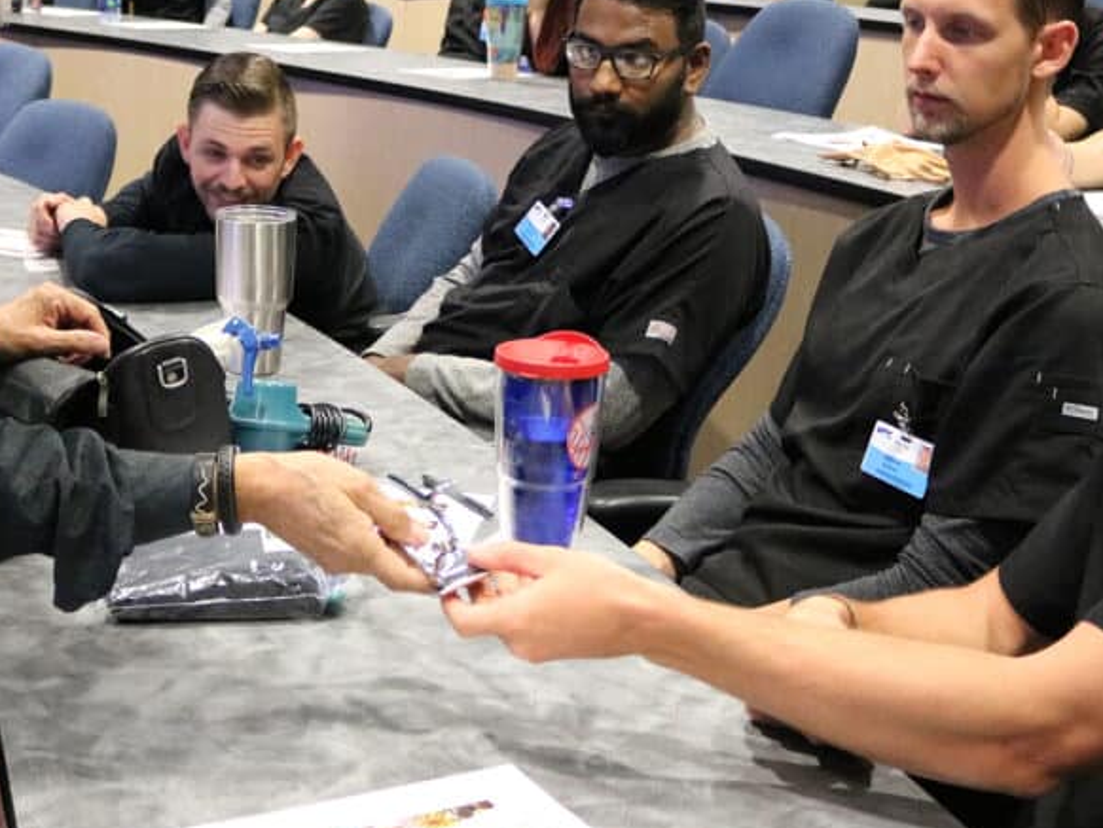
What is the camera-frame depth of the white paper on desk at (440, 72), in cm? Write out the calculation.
Opposite edges: (405, 68), (488, 77)
Physical size parallel to the image plane ≈ 24.4 cm
Apparent size = √((488 - 405)² + (77 - 68)²) = 83 px
Focal length ≈ 1610 px
Depth = focal length × physical size / apparent size = 1610 × 24.4 / 83 = 473.3 cm
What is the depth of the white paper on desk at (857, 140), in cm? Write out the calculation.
Opposite edges: (773, 136), (942, 147)
Physical size parallel to the image plane ≈ 38.3 cm
Apparent size = √((942 - 773)² + (147 - 136)²) = 169 px
Depth = focal length × physical size / apparent size = 1610 × 38.3 / 169 = 364.9 cm
